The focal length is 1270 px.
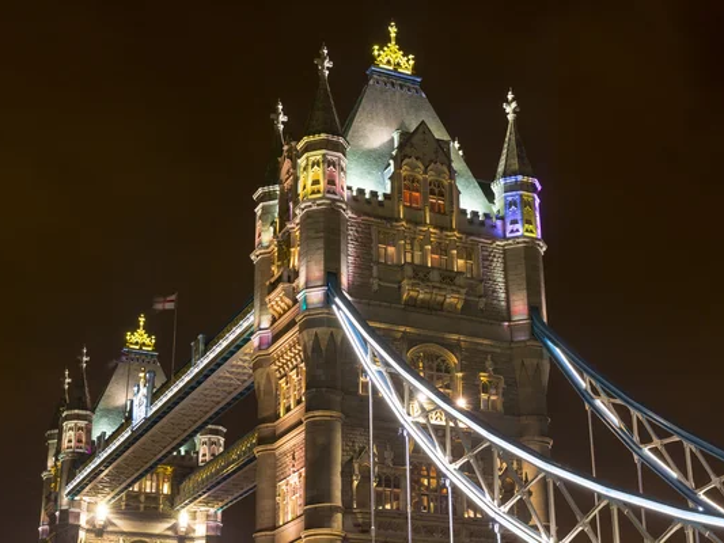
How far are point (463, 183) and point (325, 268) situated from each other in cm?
768

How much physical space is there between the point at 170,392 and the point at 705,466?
98.3 feet

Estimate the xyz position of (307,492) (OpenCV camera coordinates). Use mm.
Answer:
(-1635, 6644, 38369)

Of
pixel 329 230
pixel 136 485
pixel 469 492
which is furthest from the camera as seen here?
pixel 136 485

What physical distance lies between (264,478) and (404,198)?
10.6 m

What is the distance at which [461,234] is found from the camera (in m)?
44.1

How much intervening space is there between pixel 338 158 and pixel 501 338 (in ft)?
27.0

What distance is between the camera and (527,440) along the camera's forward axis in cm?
4168

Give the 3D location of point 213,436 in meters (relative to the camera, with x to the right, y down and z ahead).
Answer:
(-9.29, 10.36, 80.07)

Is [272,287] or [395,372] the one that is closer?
[395,372]

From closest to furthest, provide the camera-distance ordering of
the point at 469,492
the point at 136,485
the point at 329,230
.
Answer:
the point at 469,492, the point at 329,230, the point at 136,485

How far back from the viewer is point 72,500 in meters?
77.6

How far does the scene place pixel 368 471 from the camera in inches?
1545

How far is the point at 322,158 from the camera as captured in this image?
42709 millimetres

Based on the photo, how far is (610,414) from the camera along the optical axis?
129 feet

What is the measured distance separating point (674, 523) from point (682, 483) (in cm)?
967

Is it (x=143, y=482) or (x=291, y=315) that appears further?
(x=143, y=482)

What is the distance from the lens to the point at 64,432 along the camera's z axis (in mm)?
80131

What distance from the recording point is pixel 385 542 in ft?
126

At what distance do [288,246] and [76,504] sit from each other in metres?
39.7

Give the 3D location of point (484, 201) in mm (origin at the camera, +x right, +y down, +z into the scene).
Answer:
(4429, -2535, 46101)

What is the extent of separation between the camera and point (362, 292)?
4175cm

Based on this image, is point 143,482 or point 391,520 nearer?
point 391,520
